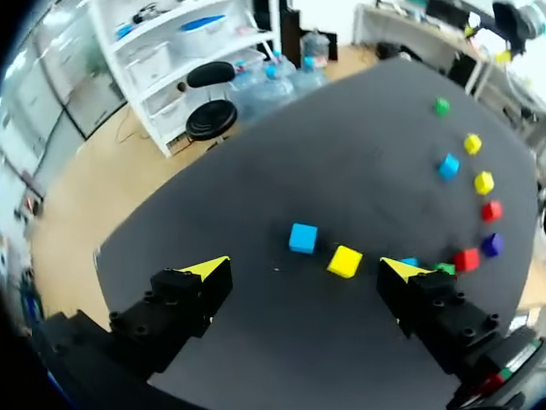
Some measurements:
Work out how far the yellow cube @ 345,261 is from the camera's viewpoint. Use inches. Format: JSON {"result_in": 8.9}
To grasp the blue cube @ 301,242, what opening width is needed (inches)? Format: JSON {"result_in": 1.2}
